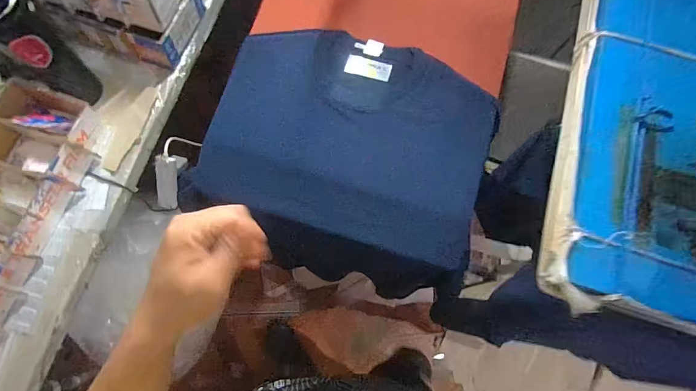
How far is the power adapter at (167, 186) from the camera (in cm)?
78.5
